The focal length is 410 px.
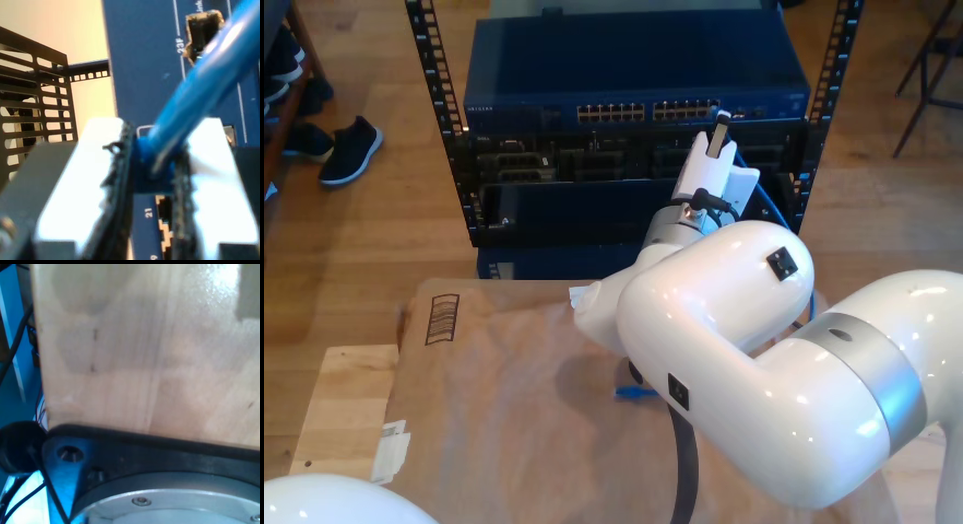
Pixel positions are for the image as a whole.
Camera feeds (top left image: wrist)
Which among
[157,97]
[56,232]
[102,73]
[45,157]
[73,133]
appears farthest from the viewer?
[102,73]

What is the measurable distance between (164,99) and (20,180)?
0.193 ft

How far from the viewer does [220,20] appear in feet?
0.407

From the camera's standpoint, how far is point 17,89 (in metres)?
0.431

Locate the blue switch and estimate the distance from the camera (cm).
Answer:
(140, 49), 12.8 cm

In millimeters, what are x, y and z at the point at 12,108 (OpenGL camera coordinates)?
(-112, 21, -411)

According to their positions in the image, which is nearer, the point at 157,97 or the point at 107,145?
the point at 107,145

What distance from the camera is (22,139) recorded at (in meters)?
0.421

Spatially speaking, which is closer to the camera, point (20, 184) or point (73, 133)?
point (20, 184)

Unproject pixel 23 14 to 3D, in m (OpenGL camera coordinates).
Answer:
(-0.685, 0.752, -2.762)

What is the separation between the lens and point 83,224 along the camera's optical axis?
0.068 metres

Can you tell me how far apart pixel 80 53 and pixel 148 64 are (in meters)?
2.410

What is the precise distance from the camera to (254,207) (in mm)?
70

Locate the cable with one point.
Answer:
(248, 29)

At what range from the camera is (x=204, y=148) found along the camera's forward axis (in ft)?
0.296

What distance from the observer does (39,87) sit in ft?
1.614

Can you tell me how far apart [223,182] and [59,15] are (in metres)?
2.669

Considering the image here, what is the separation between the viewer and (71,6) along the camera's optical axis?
2.577m
